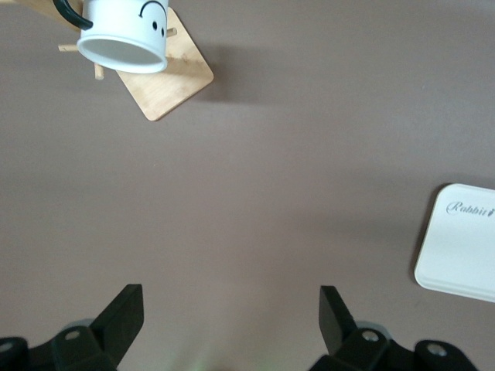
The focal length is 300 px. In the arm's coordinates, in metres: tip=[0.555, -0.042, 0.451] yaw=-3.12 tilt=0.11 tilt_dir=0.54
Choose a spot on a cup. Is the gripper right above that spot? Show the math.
Cup: pixel (122, 38)
Where the gripper would land: (267, 186)
Error right in the picture ≈ -0.133 m
Error up in the picture ≈ 0.197 m
Picture right, in the arm's axes = (cos(yaw), sin(yaw)) = (cos(-3.12), sin(-3.12)) = (-1.000, -0.022)
Picture up, in the arm's axes = (-sin(yaw), cos(yaw)) = (0.022, -1.000)
Move = error right × picture right + error up × picture up = -0.133 × (-1.000, -0.022) + 0.197 × (0.022, -1.000) = (0.137, -0.194) m
New position = tip + move = (0.555, -0.042) + (0.137, -0.194) = (0.692, -0.236) m
Length of the move = √(0.137² + (-0.194)²) = 0.237 m
Lined up (within 0.02 m)? 0.237 ≥ 0.02, so no
